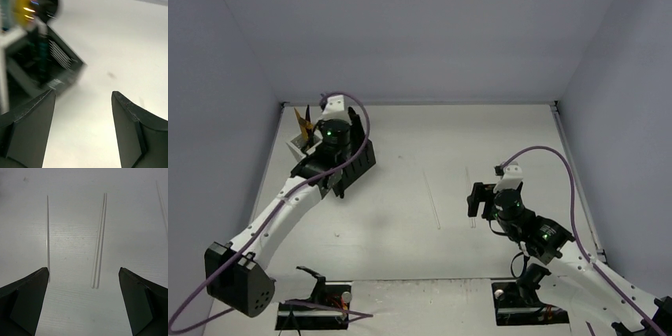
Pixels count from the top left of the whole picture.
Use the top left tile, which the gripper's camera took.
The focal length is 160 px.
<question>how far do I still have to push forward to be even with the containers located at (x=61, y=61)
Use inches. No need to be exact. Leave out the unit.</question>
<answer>5</answer>
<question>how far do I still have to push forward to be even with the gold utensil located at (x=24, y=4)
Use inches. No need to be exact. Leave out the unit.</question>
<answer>5</answer>
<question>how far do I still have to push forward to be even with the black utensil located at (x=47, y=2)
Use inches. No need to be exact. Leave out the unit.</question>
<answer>5</answer>
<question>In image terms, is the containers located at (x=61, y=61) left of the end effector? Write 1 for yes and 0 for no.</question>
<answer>1</answer>
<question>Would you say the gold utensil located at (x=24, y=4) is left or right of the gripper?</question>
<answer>left</answer>
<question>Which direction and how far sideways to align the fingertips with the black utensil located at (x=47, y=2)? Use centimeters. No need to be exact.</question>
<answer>5 to the left</answer>
